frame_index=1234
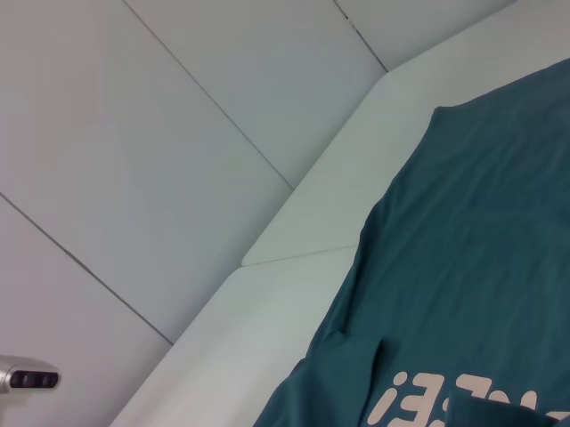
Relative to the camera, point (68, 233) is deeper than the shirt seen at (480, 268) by 15.4 inches.
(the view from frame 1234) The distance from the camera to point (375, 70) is 48.7 inches.
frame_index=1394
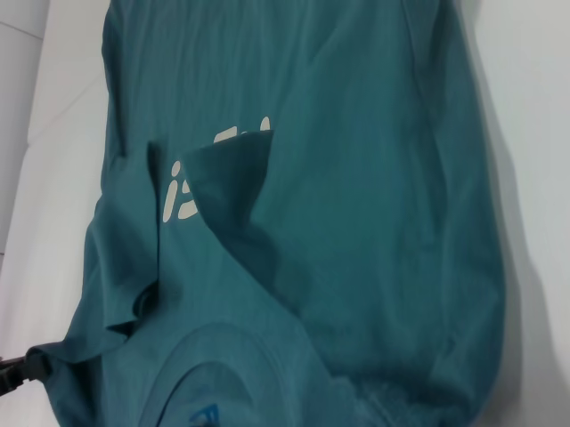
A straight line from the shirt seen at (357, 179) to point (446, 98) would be 2.2 inches long.
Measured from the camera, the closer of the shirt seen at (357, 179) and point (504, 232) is point (504, 232).
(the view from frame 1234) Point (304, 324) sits 25.1 inches from the camera.
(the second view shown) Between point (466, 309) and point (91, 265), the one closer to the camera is point (466, 309).
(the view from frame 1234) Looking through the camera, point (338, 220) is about 31.4 inches away.
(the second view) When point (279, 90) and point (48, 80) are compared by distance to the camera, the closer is point (279, 90).
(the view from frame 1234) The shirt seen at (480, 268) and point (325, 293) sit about 8.9 inches from each other.
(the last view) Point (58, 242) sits 25.6 inches from the camera.
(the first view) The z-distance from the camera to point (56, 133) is 34.1 inches.
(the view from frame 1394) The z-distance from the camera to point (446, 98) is 9.6 inches.
